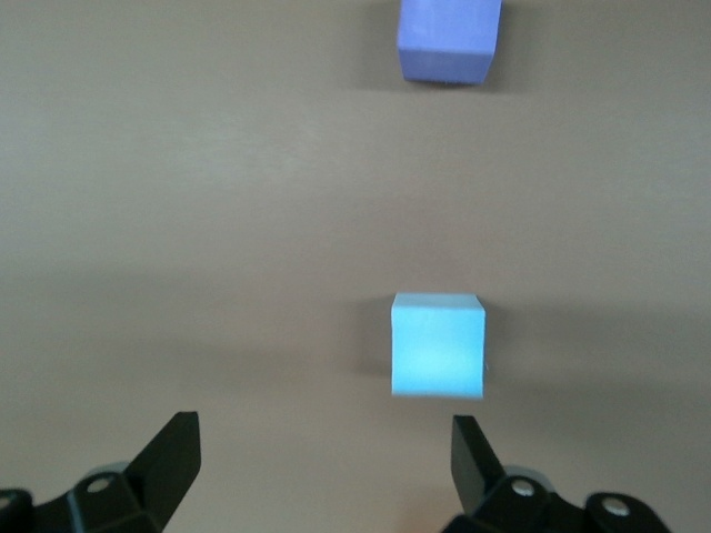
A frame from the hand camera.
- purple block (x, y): <449, 39>
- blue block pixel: <438, 344>
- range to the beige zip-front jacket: Not in frame.
